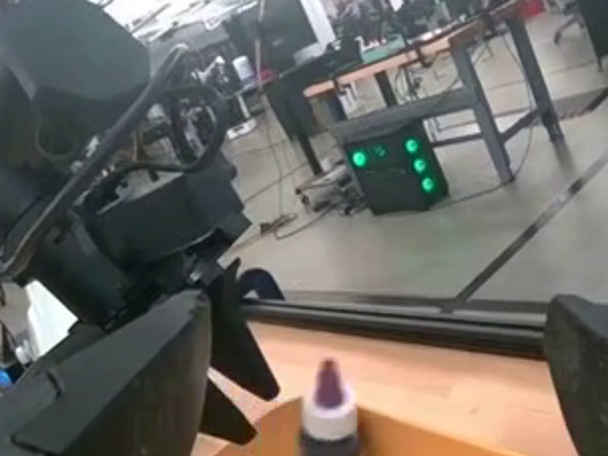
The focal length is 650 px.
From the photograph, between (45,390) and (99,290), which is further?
(99,290)

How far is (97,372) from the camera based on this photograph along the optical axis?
7.4 cm

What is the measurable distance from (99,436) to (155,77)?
25.3 centimetres

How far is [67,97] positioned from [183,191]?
2.61 inches

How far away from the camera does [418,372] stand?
1.660ft

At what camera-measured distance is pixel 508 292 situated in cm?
241.7

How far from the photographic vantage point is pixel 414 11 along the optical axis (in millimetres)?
4114

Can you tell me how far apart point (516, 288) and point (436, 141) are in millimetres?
1887

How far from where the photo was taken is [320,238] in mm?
4032

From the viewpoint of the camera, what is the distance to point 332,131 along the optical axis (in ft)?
12.69

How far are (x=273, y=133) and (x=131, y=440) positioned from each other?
4.94 m

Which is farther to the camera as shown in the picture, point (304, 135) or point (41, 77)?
point (304, 135)

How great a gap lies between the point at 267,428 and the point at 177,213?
150 mm

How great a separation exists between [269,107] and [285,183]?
1.890ft

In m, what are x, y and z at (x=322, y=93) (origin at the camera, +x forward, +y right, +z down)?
(4.177, 0.118, -0.869)

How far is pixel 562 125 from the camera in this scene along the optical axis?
12.984 ft

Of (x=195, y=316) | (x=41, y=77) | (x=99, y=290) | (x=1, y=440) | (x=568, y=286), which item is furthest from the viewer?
(x=568, y=286)

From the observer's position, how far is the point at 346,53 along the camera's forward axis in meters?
4.23

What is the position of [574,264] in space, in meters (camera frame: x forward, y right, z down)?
(2.393, 1.011, 0.134)

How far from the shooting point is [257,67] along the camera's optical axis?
467.3 centimetres

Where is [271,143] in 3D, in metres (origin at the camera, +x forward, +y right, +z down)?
(4.924, -0.240, -0.641)

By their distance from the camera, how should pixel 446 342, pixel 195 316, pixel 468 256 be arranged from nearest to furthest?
pixel 195 316, pixel 446 342, pixel 468 256

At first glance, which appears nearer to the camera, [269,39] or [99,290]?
[99,290]
